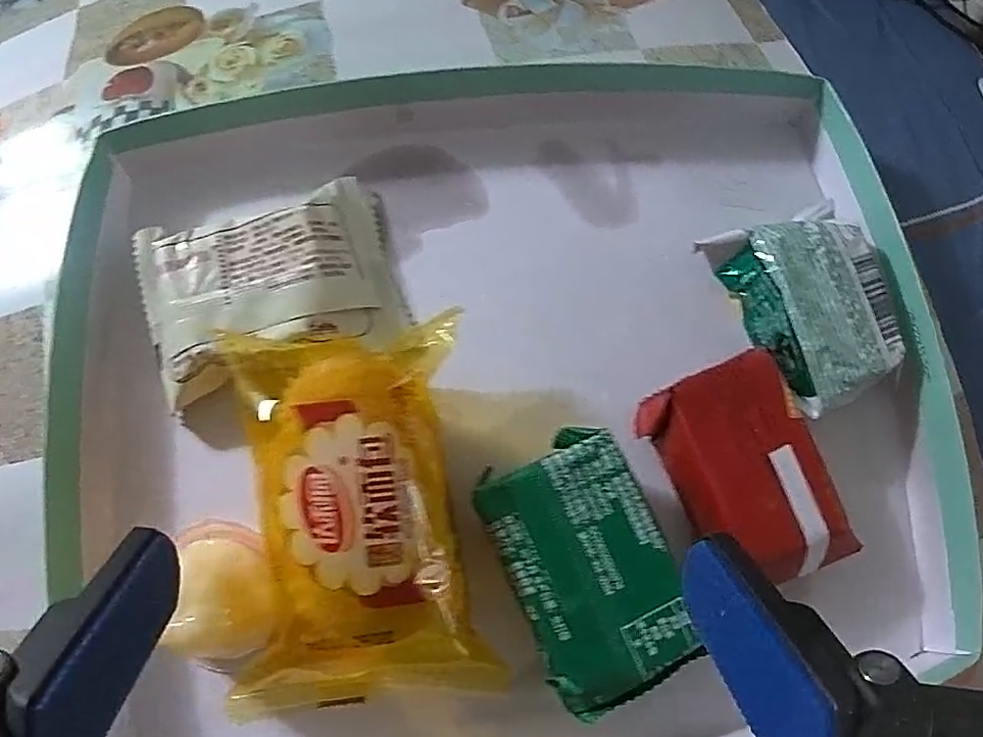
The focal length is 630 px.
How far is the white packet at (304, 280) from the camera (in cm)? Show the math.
True span ≈ 8.2 cm
Endpoints: (148, 326), (391, 256)
Span in the image = √((391 − 148)² + (326 − 256)²) = 253 px
Depth = focal length × true span / span in the image = 630 × 8.2 / 253 = 20.4 cm
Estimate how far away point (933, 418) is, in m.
0.164
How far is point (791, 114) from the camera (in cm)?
21.2
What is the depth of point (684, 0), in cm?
24.8
